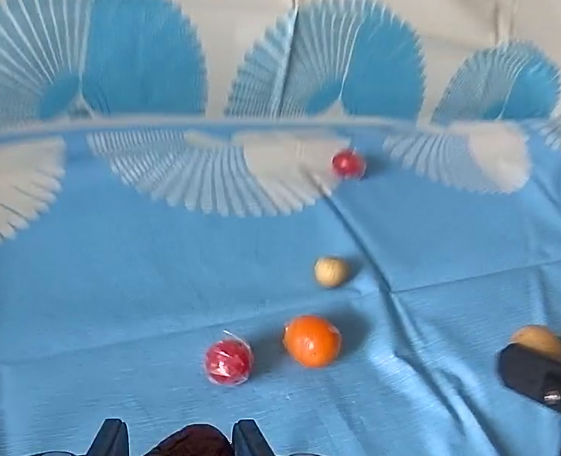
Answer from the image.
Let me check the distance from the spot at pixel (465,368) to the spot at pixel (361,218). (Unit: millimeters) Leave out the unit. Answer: 173
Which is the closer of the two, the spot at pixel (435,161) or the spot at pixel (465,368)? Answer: spot at pixel (465,368)
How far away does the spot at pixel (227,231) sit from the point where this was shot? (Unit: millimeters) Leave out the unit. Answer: 467
